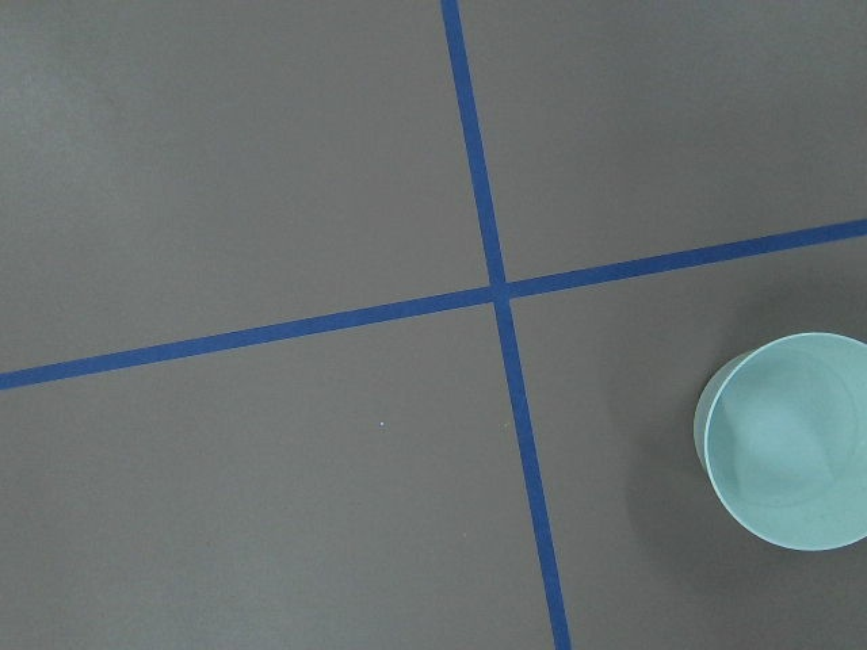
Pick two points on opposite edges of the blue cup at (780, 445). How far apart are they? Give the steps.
True size ~ 12.3 cm
Edge pixels: (780, 339), (780, 546)
Apparent size = 546 - 339 = 207 px
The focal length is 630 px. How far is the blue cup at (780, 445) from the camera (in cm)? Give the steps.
Depth = focal length * true size / apparent size = 630 * 12.3 / 207 = 37.4 cm
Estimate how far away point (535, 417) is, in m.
0.395
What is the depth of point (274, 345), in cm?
39.5
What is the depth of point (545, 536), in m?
0.400
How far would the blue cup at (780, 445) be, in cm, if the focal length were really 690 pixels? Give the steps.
Depth = focal length * true size / apparent size = 690 * 12.3 / 207 = 41.0 cm
